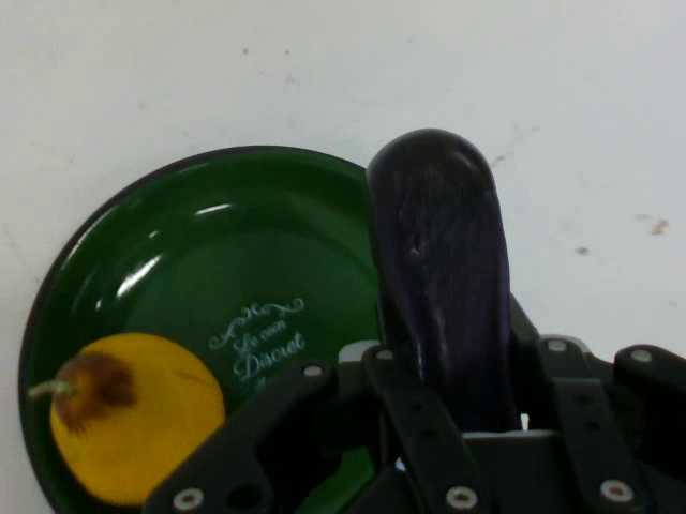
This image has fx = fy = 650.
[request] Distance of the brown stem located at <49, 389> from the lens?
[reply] about 0.25m
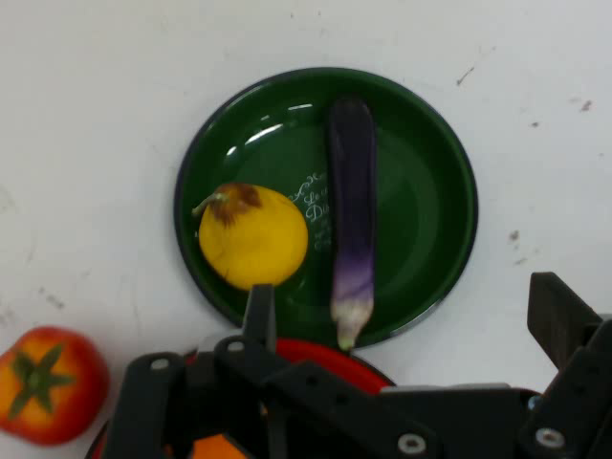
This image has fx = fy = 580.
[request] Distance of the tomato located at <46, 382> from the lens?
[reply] about 0.35m
